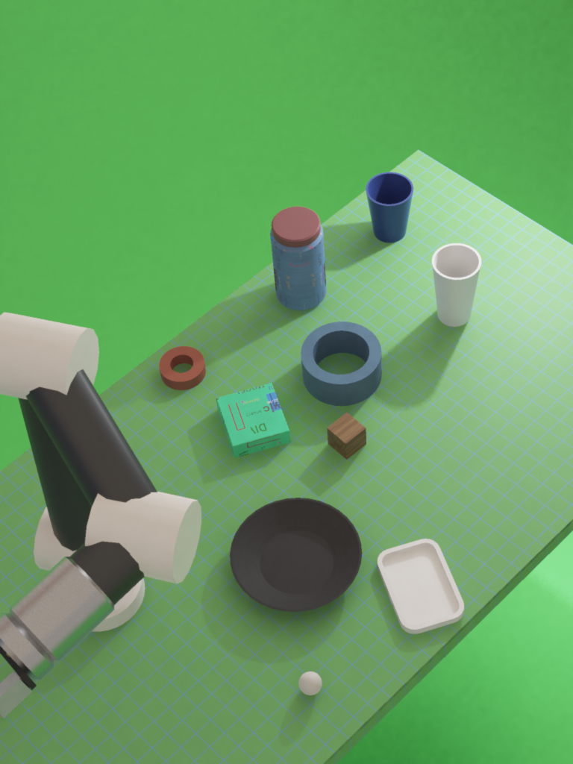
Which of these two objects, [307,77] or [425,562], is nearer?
[425,562]

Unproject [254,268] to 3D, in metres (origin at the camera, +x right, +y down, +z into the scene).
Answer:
(-0.065, -0.234, 3.009)

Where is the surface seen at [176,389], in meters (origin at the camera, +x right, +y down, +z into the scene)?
(-0.150, 0.010, 1.999)

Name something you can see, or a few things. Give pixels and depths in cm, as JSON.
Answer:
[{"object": "cube", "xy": [346, 436], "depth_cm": 189.2}]

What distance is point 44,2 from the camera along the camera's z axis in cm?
359.3

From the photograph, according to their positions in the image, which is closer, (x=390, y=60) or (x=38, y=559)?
(x=38, y=559)

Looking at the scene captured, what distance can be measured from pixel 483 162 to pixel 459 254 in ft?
3.983

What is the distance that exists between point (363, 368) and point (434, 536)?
0.824ft

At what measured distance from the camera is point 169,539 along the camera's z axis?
1399 millimetres

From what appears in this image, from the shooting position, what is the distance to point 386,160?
318.1cm

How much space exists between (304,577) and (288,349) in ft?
1.207

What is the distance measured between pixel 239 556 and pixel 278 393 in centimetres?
27.2

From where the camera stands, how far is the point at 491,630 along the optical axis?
2468mm

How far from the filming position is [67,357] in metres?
1.435

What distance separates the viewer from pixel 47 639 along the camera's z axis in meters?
1.384

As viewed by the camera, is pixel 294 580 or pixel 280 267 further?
pixel 280 267

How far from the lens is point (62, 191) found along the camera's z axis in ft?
10.440

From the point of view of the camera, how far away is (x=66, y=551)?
1678 mm
